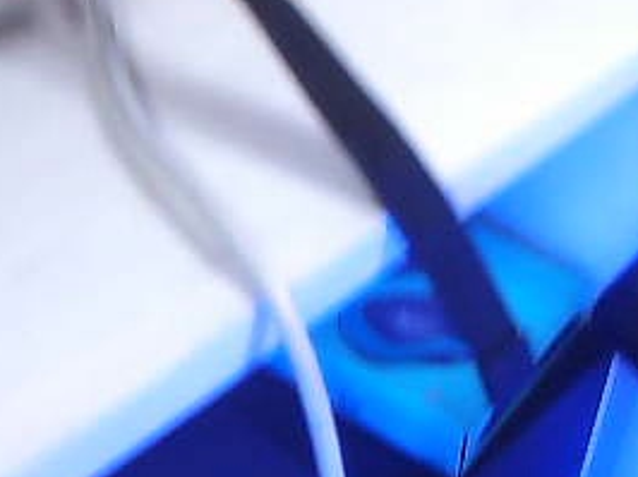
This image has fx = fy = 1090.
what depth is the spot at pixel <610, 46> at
414 millimetres
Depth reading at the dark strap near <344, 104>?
344 millimetres
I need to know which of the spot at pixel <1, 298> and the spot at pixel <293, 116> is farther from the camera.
The spot at pixel <293, 116>
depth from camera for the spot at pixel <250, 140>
363 millimetres
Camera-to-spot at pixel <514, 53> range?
406 millimetres
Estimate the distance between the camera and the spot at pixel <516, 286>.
689 millimetres
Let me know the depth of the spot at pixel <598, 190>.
660 millimetres
